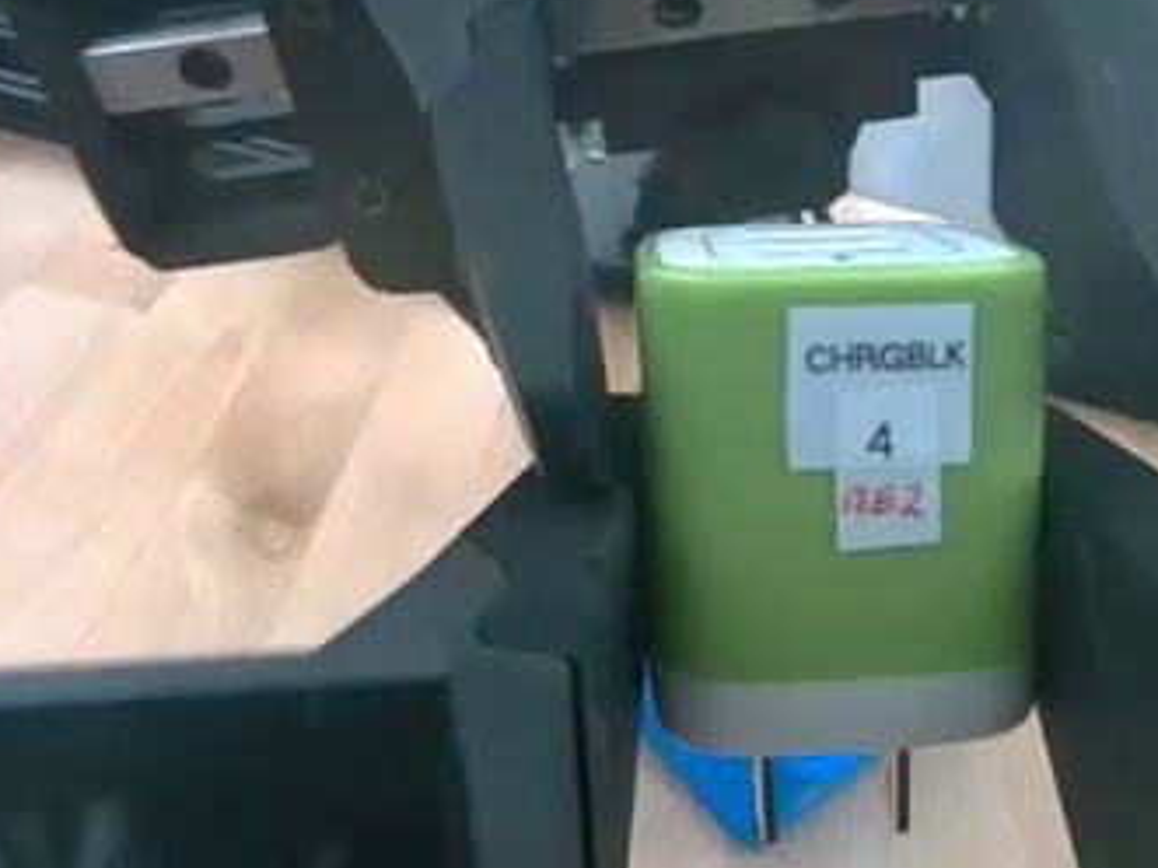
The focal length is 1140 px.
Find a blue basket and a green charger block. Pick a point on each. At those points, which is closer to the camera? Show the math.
Blue basket: at (725, 782), depth ≈ 31.3 cm
Green charger block: at (841, 341), depth ≈ 8.7 cm
Depths: 8.7 < 31.3
Closer: green charger block
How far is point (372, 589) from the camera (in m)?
0.359
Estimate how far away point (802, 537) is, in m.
0.088
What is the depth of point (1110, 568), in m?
0.082
